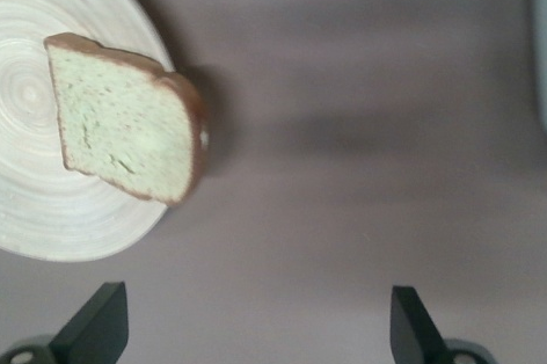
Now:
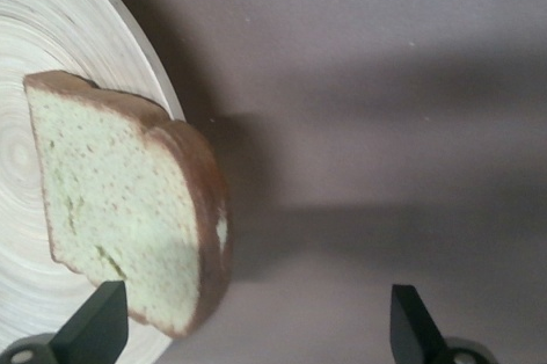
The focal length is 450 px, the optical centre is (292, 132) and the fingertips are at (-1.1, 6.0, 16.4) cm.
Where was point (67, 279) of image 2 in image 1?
[72, 184]
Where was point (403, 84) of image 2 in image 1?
[309, 30]
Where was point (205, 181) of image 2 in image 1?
[195, 109]
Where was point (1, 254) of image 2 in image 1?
[12, 169]
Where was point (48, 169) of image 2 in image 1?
[65, 104]
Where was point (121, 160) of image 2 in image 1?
[134, 97]
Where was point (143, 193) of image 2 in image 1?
[152, 117]
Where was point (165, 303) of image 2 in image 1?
[165, 184]
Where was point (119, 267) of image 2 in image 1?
[128, 166]
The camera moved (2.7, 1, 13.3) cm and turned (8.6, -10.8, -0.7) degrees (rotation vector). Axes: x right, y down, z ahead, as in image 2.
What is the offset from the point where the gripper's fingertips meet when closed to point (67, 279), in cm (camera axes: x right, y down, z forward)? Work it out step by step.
In image 1: (72, 184)
Lens distortion: small
Corrected for the turn = (72, 184) rotated by (-8.6, 10.8, 0.7) degrees = (164, 246)
Disparity in x = 164 - 67 = 97 px
Pixels from centre = 164 - 292 = -128 px
Depth = (focal length × move right - pixels from centre × move ahead) / disparity = (450 × 2.7 - (-128) × 13.3) / 97 = (1215 - (-1702.4)) / 97 = 2917.4 / 97 = 30.1 cm
Right of the camera ≈ -15.2 cm
Down from the camera ≈ 10.0 cm
Offset = (right, down, depth) - fingertips = (-15.2, 10.0, 30.1) - (-1.1, 6.0, 16.4) = (-14.1, 4.0, 13.7) cm
Between the fingers? no
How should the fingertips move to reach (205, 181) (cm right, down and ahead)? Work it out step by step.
In image 1: (195, 109)
Lens distortion: small
Corrected for the turn = (195, 109) rotated by (-8.6, 10.8, 0.7) degrees = (281, 176)
Disparity in x = 281 - 205 = 76 px
Pixels from centre = 281 - 292 = -11 px
Depth = (focal length × move right - pixels from centre × move ahead) / disparity = (450 × 2.7 - (-11) × 13.3) / 76 = (1215 - (-146.3)) / 76 = 1361.3 / 76 = 17.9 cm
Right of the camera = (x - centre x) × depth / focal length = (205 - 292) × 17.9 / 450 = -3.5 cm
Down from the camera = (y - centre y) × depth / focal length = (181 - 132) × 17.9 / 450 = 1.9 cm
Offset = (right, down, depth) - fingertips = (-3.5, 1.9, 17.9) - (-1.1, 6.0, 16.4) = (-2.4, -4.1, 1.5) cm
Between the fingers? no
